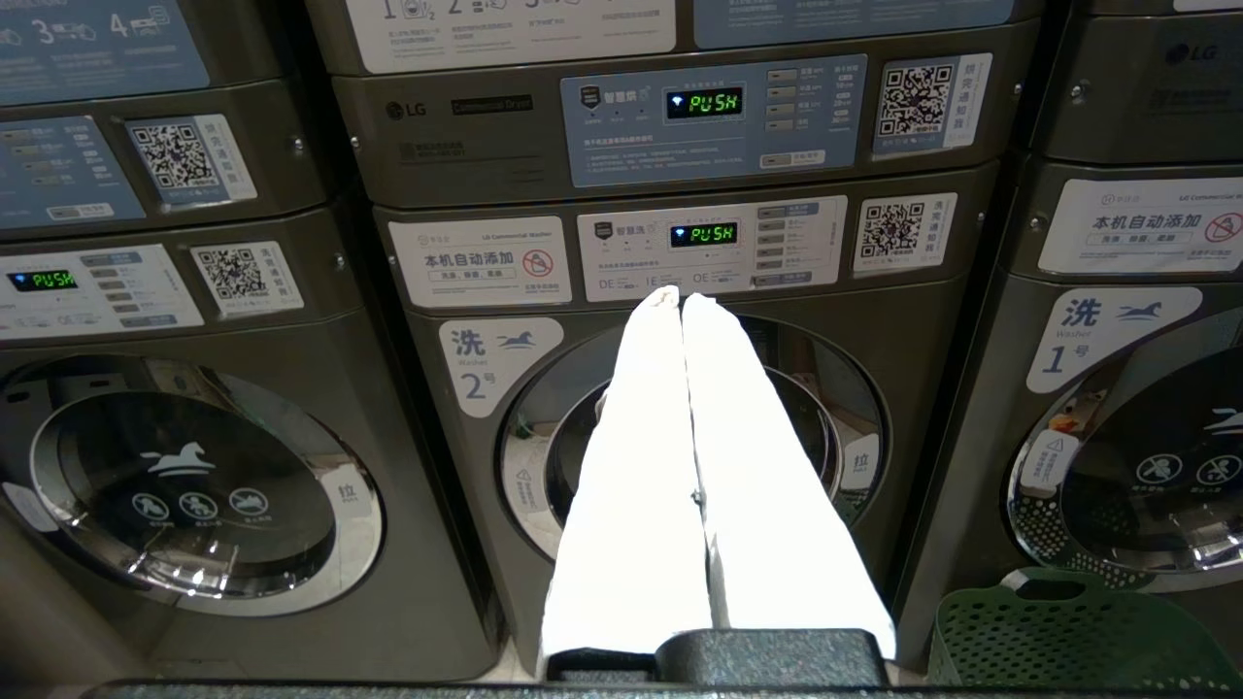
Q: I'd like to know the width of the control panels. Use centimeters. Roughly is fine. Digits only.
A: 10
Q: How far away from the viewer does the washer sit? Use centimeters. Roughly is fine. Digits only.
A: 77
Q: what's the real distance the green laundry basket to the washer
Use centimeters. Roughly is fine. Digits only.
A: 77
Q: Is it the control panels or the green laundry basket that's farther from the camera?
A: green laundry basket
